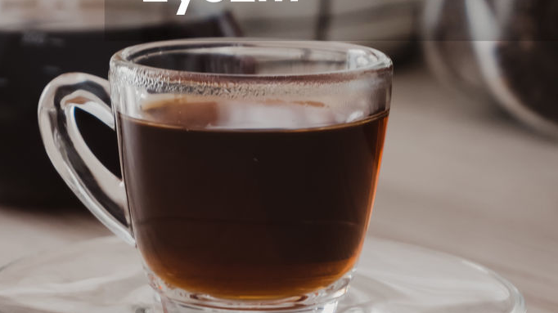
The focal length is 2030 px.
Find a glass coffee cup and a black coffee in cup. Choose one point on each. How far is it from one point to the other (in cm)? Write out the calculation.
Glass coffee cup: at (234, 173), depth: about 51.5 cm
Black coffee in cup: at (249, 194), depth: about 51.5 cm
Offset in the image plane: about 0.6 cm
Depth offset = 51.5 - 51.5 = 0.0 cm
Distance = sqrt(offset in the image plane^2 + depth offset^2) = sqrt(0.6^2 + 0.0^2) = 0.6 cm
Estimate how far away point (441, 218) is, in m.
0.645
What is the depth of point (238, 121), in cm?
51.5
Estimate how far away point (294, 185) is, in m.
0.515
